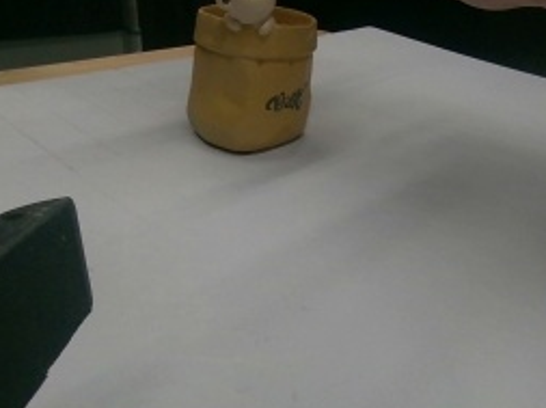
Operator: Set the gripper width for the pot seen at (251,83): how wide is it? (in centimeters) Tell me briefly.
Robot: In reality, the pot seen at (251,83) is 7.4 centimeters wide.
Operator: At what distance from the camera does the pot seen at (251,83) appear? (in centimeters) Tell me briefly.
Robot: Looking through the camera, the pot seen at (251,83) is about 28.2 centimeters away.
